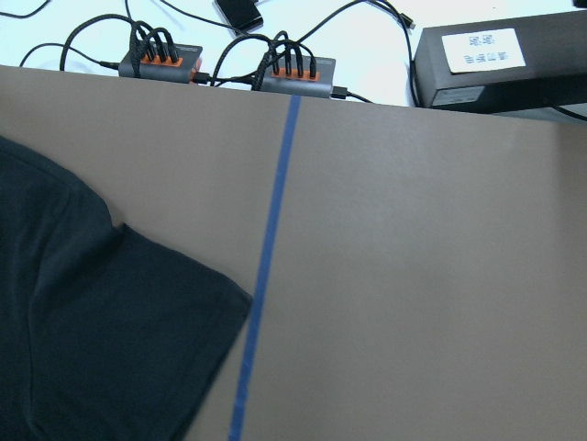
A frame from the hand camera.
* **the point at (441, 119) vs the point at (372, 43) closest:** the point at (441, 119)
* **d(the point at (372, 43), the point at (361, 325)):** 377 millimetres
* **range the point at (318, 91) to the point at (392, 131):** 133 millimetres
* **3D distance between the point at (569, 421) and the point at (129, 247):** 391 millimetres
* **camera-to-point at (318, 91) distance:** 499 millimetres
* **extra camera distance the point at (392, 131) compared to the point at (569, 421):** 79 millimetres
* **estimated depth of the point at (361, 325):** 357 millimetres
